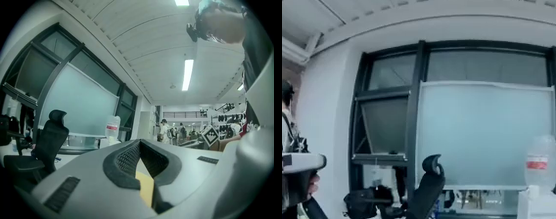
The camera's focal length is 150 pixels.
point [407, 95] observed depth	1.95 m
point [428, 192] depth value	1.09 m
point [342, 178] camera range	1.84 m
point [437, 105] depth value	1.84 m
